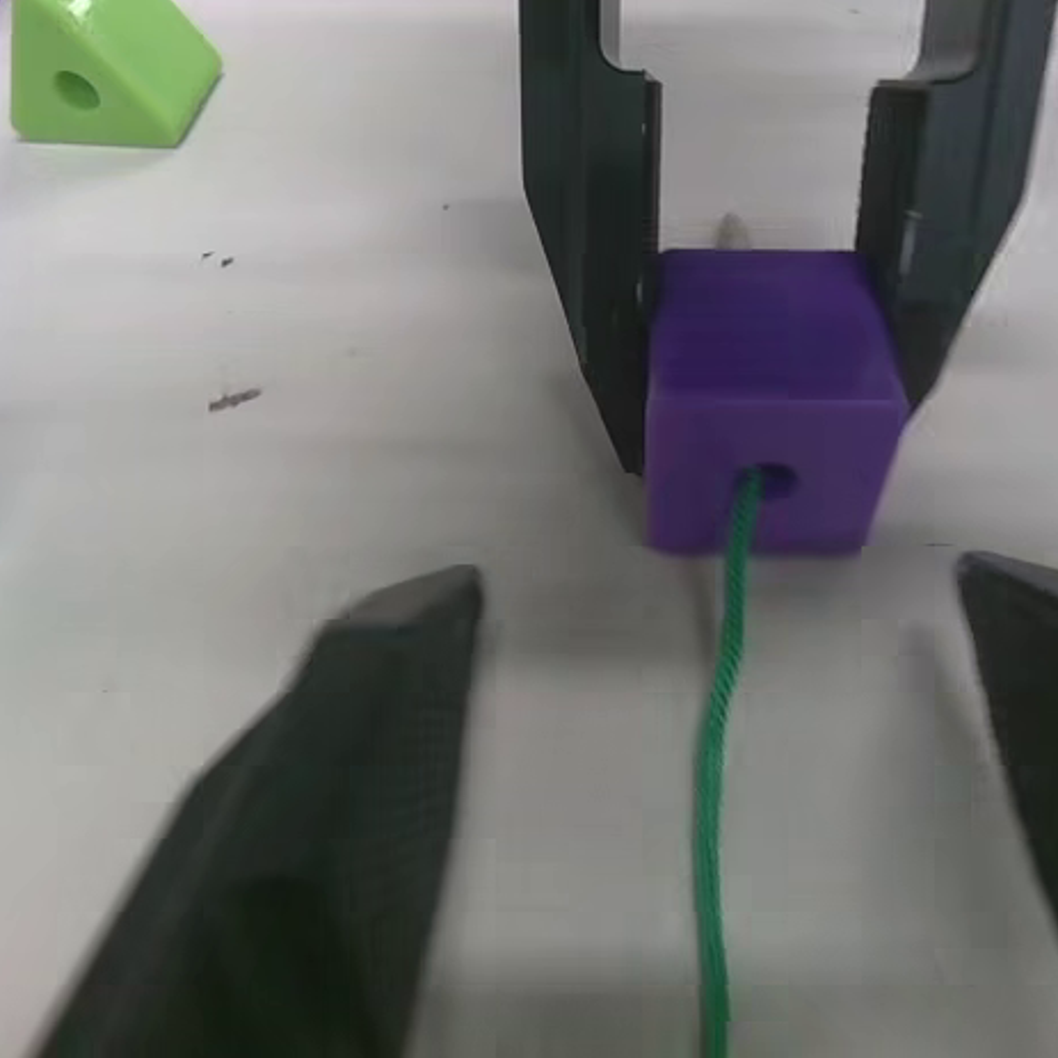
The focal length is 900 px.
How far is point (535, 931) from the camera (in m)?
0.093
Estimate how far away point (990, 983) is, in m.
0.090
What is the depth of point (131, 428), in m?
0.134
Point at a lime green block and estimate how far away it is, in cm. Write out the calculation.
Location: (110, 65)
Edges: (12, 54), (218, 54)
Span in the image = 218 - 12 = 206 px
Real span ~ 3.8 cm
Depth = focal length * real span / span in the image = 900 * 3.8 / 206 = 16.6 cm
